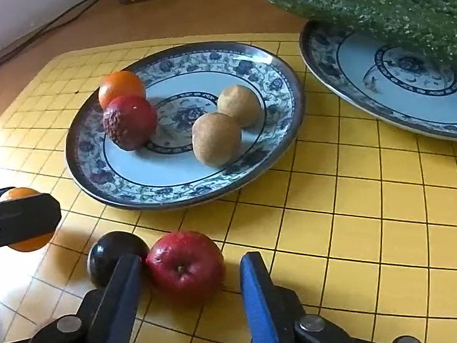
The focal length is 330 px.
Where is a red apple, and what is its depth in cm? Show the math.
Location: (184, 262)
Edge pixels: (157, 241), (216, 292)
Span in pixels = sqrt((216 - 157)^2 + (292 - 241)^2) = 78 px
Real span: about 2.9 cm
Depth = focal length * real span / span in pixels = 330 * 2.9 / 78 = 12.3 cm
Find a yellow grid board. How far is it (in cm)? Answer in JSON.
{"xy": [393, 231], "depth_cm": 12.7}
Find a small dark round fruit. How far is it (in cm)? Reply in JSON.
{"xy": [116, 243], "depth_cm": 13.5}
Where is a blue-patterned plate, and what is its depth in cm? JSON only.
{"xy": [184, 78], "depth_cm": 23.2}
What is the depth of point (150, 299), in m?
0.138
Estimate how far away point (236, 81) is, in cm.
21.4
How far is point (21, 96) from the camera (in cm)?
30.6
